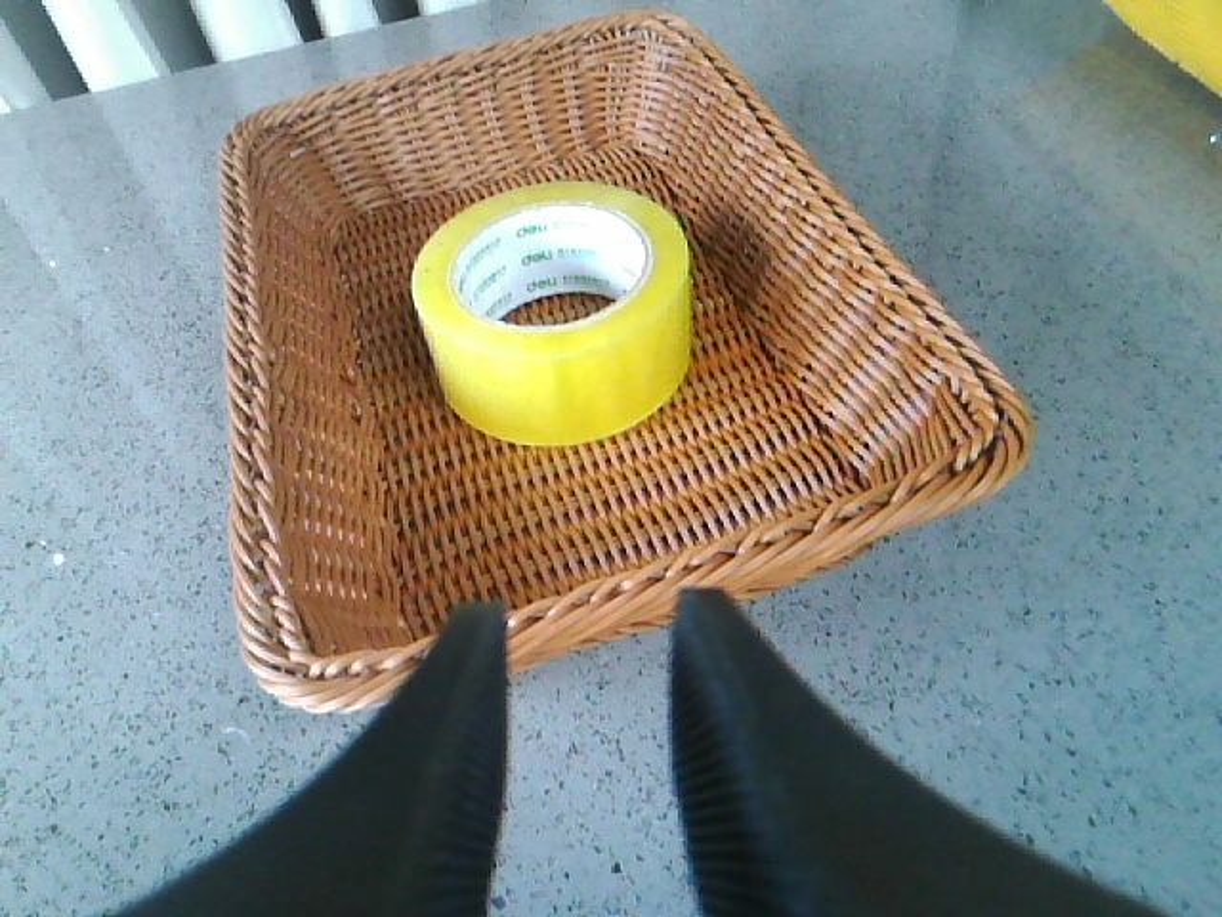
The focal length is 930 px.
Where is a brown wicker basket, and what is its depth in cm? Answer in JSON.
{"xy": [837, 419], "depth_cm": 35.3}
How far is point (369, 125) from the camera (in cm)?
47.5
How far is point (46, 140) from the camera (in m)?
0.603
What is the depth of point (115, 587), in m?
0.358
